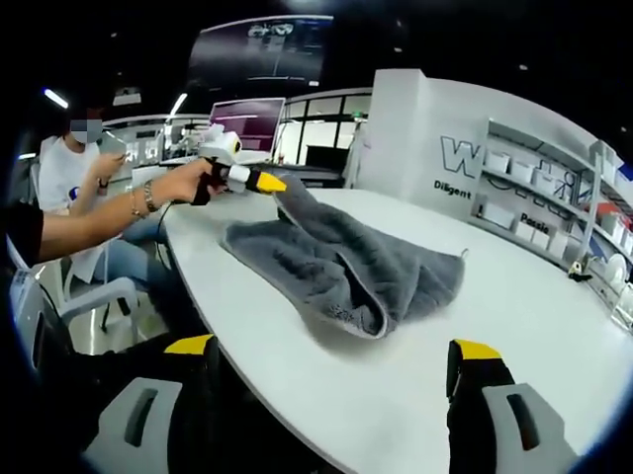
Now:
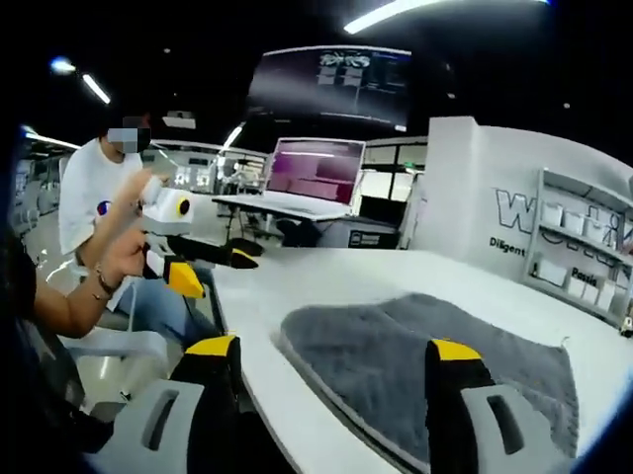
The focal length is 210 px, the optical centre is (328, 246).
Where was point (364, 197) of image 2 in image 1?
[310, 147]
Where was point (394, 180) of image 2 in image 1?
[339, 129]
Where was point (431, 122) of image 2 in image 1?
[377, 74]
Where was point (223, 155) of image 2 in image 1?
[169, 123]
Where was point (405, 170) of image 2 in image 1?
[352, 119]
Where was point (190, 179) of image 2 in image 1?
[139, 153]
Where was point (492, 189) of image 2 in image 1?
[436, 136]
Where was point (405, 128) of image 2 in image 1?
[317, 84]
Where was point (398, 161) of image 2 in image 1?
[343, 111]
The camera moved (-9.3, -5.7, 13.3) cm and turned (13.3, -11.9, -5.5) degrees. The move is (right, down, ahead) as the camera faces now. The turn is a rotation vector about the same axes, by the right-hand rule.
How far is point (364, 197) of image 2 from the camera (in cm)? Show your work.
Same point in image 1: (310, 147)
Lens distortion: too large to triangulate
Estimated depth: about 428.8 cm
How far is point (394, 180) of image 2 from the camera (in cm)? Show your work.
Same point in image 1: (339, 129)
Lens distortion: too large to triangulate
Estimated depth: about 390.1 cm
